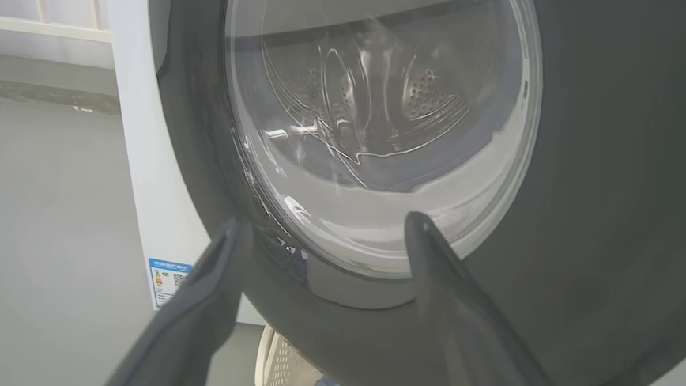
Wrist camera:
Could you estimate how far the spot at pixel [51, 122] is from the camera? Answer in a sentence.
From where the picture was taken, the spot at pixel [51, 122] is about 47.6 inches away.
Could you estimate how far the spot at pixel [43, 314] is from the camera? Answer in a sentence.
From where the picture was taken, the spot at pixel [43, 314] is about 24.8 inches away.
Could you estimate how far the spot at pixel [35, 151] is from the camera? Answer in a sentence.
From where the picture was taken, the spot at pixel [35, 151] is about 41.3 inches away.
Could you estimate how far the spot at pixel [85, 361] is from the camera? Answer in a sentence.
From where the picture was taken, the spot at pixel [85, 361] is about 22.5 inches away.
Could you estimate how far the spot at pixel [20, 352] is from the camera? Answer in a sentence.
From where the picture was taken, the spot at pixel [20, 352] is about 22.3 inches away.
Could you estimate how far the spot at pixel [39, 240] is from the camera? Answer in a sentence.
From where the picture was taken, the spot at pixel [39, 240] is about 30.3 inches away.
